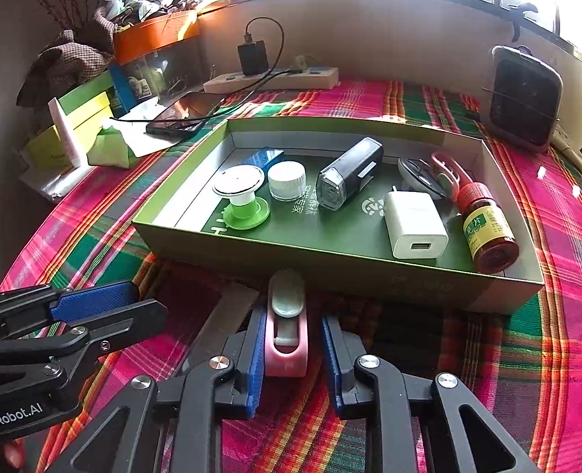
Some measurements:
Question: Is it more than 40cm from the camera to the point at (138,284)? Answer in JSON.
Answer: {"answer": false}

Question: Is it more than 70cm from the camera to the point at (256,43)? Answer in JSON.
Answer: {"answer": false}

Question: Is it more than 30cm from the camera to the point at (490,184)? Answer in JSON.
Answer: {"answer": false}

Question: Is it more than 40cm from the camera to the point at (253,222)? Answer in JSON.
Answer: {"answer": false}

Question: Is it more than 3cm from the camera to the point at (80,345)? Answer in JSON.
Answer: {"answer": true}

